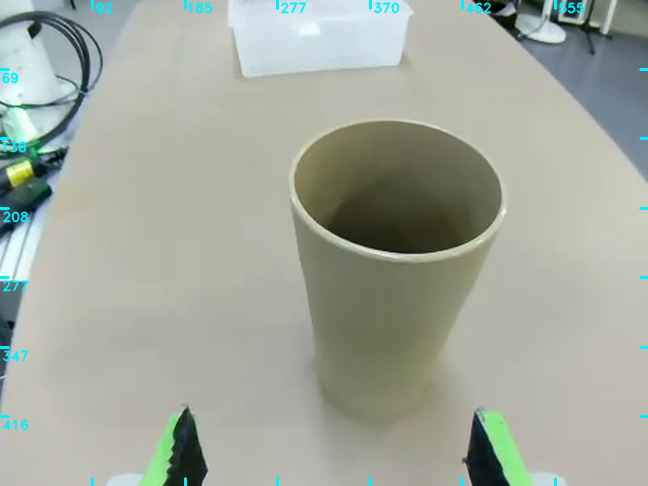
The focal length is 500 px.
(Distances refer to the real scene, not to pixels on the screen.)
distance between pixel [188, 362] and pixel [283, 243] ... 11.9cm
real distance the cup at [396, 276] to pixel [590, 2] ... 355.2cm
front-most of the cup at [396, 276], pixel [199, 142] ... The cup at [396, 276]
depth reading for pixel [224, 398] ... 29.4cm
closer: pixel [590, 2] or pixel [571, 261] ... Pixel [571, 261]
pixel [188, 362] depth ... 31.3cm
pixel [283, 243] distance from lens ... 38.4cm
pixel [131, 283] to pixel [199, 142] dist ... 18.0cm
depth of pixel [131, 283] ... 35.8cm
